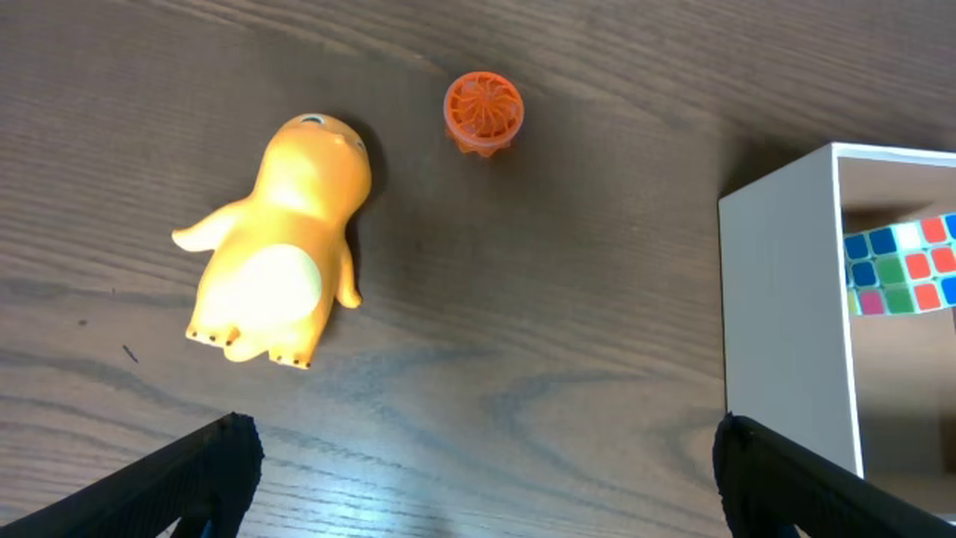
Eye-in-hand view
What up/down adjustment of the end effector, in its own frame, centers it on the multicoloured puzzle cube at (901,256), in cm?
5.1 cm down.

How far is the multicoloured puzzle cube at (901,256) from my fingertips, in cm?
33.3 cm.

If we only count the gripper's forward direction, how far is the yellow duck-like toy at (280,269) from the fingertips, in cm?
14.4 cm.

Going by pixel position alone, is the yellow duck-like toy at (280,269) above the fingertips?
Yes.

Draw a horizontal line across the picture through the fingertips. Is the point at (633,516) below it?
Yes.

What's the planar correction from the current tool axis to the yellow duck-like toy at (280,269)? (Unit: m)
0.099 m left and 0.033 m down.

